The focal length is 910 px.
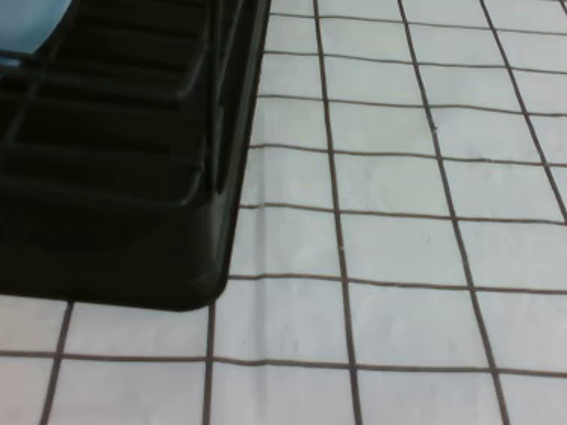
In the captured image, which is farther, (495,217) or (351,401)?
(495,217)

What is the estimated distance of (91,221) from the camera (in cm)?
31.7

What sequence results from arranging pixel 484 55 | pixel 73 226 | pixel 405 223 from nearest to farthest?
pixel 73 226 → pixel 405 223 → pixel 484 55

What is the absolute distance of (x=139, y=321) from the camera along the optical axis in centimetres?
34.0

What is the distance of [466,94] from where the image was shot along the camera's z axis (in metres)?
0.475

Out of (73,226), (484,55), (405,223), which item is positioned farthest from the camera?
(484,55)

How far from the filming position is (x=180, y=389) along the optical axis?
12.57 inches

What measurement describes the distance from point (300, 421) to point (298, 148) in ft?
0.486

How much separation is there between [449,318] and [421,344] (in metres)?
0.019

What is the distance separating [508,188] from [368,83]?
0.320 feet

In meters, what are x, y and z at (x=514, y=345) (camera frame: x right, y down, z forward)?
(0.089, 0.051, 0.351)

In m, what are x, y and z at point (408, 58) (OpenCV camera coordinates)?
(0.069, -0.085, 0.497)

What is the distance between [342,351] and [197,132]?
121mm

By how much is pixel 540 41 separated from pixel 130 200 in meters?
0.310

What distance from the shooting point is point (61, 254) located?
329mm

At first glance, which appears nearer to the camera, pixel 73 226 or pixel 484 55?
pixel 73 226

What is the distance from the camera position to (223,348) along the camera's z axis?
1.098ft

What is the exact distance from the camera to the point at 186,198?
12.25 inches

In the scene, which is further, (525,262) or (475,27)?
(475,27)

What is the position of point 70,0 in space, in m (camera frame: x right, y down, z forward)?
(-0.087, -0.087, 0.376)

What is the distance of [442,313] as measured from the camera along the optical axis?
1.174 ft

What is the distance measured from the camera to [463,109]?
0.463 meters

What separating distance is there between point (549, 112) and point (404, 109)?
7.7 cm
